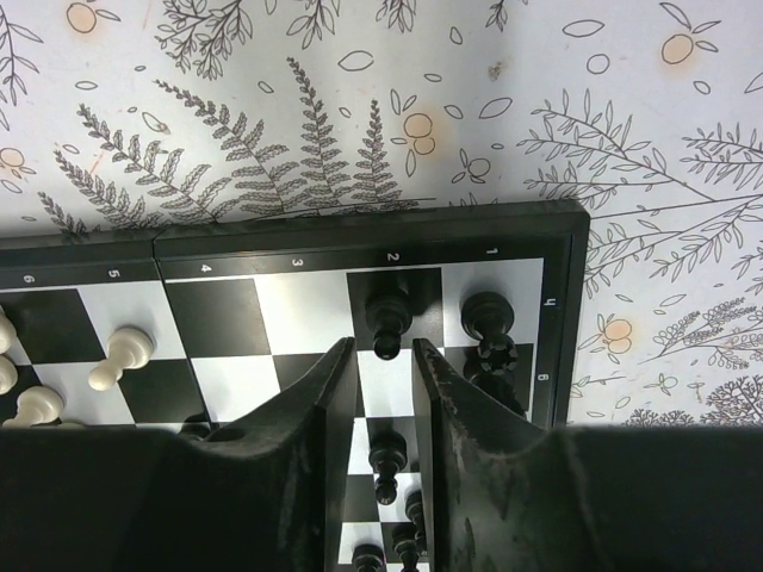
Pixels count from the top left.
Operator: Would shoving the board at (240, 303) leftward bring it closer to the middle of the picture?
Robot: no
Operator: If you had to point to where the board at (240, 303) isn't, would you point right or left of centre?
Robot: right
